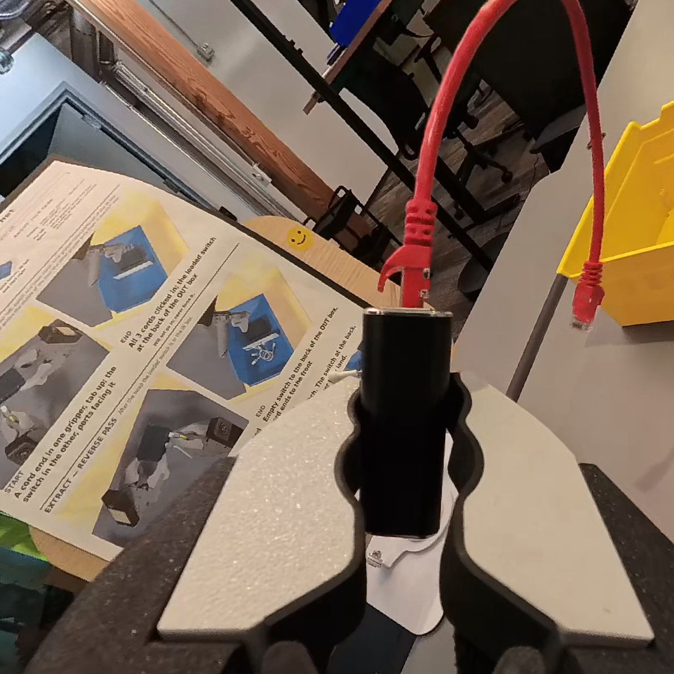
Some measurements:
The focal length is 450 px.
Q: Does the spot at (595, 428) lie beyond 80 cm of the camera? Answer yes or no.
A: No
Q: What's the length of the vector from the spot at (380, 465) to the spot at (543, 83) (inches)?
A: ~58 in
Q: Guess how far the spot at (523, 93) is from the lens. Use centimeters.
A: ~128 cm
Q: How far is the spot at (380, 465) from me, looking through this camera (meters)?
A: ~0.11 m
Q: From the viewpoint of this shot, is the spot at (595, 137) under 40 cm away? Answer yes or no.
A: Yes
